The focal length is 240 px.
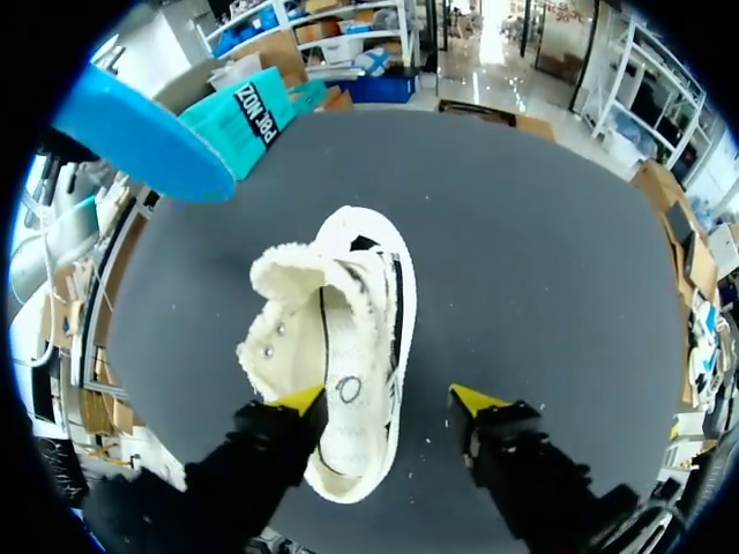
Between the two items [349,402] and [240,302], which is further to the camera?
[240,302]

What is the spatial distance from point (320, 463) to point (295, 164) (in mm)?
405

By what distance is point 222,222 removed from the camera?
0.31m

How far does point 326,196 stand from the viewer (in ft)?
0.97

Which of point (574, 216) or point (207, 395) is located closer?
point (207, 395)

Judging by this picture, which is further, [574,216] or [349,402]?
[574,216]

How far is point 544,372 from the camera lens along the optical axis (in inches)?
7.60

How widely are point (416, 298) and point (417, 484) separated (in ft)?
0.59

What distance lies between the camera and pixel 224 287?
0.879 ft

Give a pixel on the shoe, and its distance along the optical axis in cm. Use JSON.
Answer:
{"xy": [341, 335], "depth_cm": 21.4}

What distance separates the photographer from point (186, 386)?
0.747ft

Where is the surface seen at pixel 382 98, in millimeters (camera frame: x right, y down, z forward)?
(-19, -1742, 1629)

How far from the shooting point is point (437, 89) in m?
1.69

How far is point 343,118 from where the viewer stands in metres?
0.37

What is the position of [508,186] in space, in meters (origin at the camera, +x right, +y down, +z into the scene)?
(0.167, -0.146, 0.273)

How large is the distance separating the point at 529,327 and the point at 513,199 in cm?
16.7

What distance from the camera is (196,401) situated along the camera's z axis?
22.0cm
